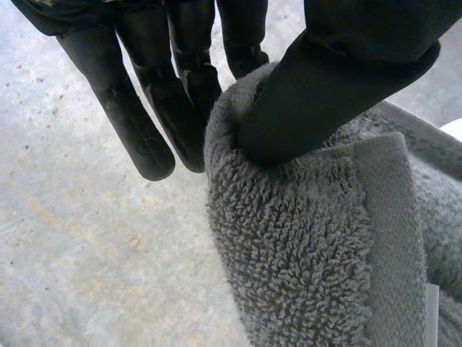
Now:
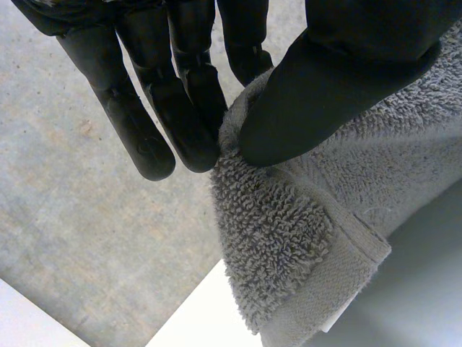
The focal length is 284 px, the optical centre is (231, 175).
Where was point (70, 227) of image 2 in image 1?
[114, 337]
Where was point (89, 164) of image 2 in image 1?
[136, 276]
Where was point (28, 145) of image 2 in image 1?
[84, 260]
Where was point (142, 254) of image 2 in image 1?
out of view
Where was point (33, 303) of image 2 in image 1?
out of view
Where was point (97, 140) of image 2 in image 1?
[143, 254]
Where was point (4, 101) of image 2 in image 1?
[69, 221]
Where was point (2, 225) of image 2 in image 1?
[55, 337]
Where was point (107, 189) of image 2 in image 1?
[150, 299]
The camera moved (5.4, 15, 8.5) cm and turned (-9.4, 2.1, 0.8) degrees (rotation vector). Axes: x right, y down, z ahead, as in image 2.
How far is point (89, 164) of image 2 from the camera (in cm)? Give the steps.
Same point in image 1: (136, 276)
Lens distortion: small
With the camera's turn undone = (136, 276) rotated by (9.4, -2.1, -0.8) degrees = (130, 228)
Disparity in y = 228 - 164 = 64 px
Pixels from centre = 228 - 175 = 53 px
Depth = (focal length × move down - pixels from centre × move ahead) / disparity = (284 × 15 - 53 × 8.5) / 64 = (4260 - 450.5) / 64 = 3809.5 / 64 = 59.5 cm
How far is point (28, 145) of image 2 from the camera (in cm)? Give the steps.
Same point in image 1: (84, 260)
Lens distortion: small
With the camera's turn undone = (84, 260) rotated by (9.4, -2.1, -0.8) degrees = (77, 214)
Disparity in y = 214 - 145 = 69 px
Pixels from centre = 214 - 175 = 39 px
Depth = (focal length × move down - pixels from centre × move ahead) / disparity = (284 × 15 - 39 × 8.5) / 69 = (4260 - 331.5) / 69 = 3928.5 / 69 = 56.9 cm
